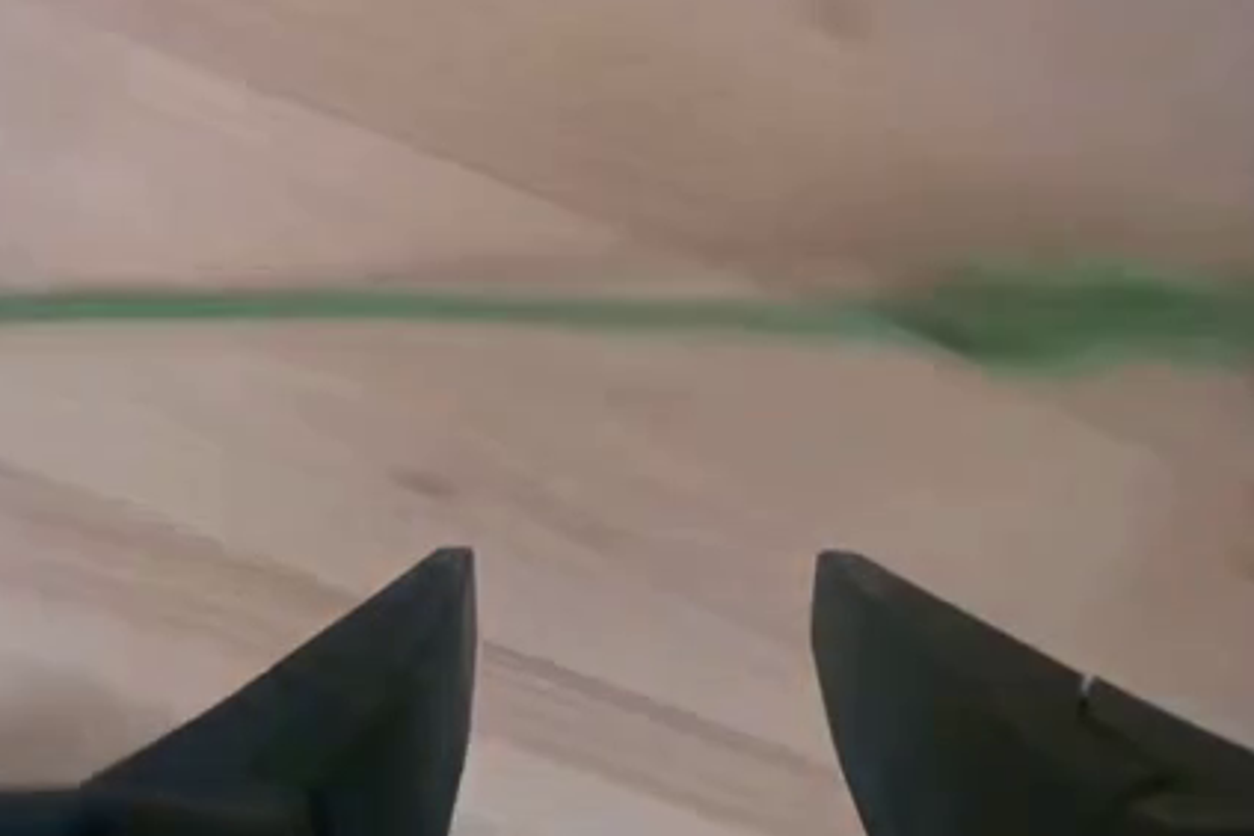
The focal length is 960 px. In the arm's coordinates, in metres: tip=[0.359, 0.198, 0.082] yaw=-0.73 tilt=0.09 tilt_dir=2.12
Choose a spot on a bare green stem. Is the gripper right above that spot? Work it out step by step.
Bare green stem: at (437, 312)
Spot straight below the gripper: (639, 366)
Gap right in the image ~ -0.041 m
Gap up in the image ~ 0.010 m
Image right, in the arm's axes = (cos(yaw), sin(yaw)) = (cos(-0.73), sin(-0.73)) = (0.745, -0.667)
Image up, in the arm's axes = (-sin(yaw), cos(yaw)) = (0.667, 0.745)
Move = gap right * image right + gap up * image up = -0.041 * (0.745, -0.667) + 0.010 * (0.667, 0.745) = (-0.024, 0.035) m
Target = tip + move = (0.359, 0.198) + (-0.024, 0.035) = (0.335, 0.233) m
Distance to move = sqrt((-0.024)**2 + 0.035**2) = 0.042 m
Lined up (within 0.02 m)? 0.042 >= 0.02, so no
